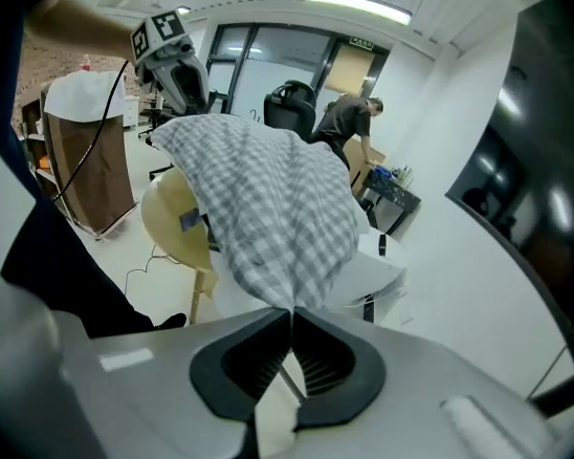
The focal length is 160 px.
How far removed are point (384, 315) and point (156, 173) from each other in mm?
2525

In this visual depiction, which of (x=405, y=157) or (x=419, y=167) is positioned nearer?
(x=419, y=167)

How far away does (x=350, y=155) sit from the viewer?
86.63 inches

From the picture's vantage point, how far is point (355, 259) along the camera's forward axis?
2.959 feet

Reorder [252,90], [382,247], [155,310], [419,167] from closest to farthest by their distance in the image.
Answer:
1. [155,310]
2. [382,247]
3. [419,167]
4. [252,90]

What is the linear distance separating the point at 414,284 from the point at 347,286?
17.44 inches

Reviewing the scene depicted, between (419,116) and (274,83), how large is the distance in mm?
2424

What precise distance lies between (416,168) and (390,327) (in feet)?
5.04

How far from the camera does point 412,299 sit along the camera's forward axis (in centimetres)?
71.8

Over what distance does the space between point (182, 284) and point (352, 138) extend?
2.64 metres

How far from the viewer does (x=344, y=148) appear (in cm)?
220.0

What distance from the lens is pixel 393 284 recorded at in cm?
92.3

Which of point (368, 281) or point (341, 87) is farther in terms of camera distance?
point (341, 87)

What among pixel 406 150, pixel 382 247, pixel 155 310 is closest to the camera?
pixel 155 310

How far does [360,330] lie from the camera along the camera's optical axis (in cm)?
7.2

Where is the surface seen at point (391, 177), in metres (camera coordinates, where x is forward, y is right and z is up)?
(1.163, 0.885, 0.445)

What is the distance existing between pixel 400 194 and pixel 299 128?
93.5cm

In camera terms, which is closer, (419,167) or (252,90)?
(419,167)

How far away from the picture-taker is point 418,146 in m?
1.38

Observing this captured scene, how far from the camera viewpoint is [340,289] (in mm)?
1081

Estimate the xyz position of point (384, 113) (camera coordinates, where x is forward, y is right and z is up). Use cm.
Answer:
(171.7, 137.0, 164.8)

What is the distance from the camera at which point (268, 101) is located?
86.4cm

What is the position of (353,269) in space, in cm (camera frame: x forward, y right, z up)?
(94.0, 42.1, -25.7)
